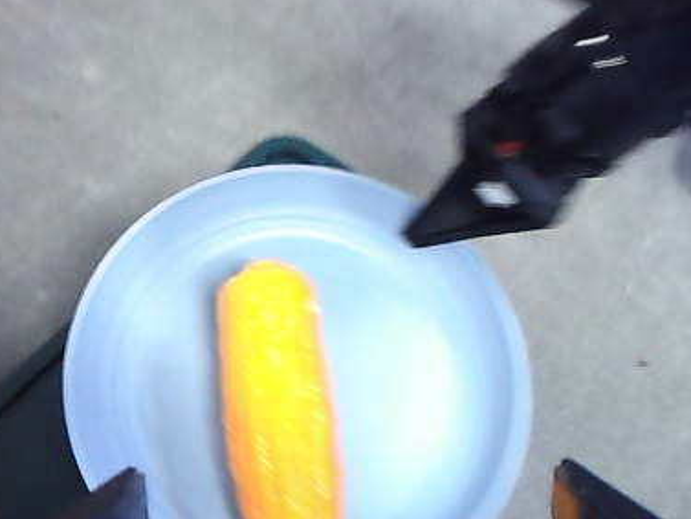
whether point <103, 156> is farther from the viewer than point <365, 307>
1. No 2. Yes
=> 2
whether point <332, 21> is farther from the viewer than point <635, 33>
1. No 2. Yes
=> 2
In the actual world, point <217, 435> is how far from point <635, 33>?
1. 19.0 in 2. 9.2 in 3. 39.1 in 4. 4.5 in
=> 2
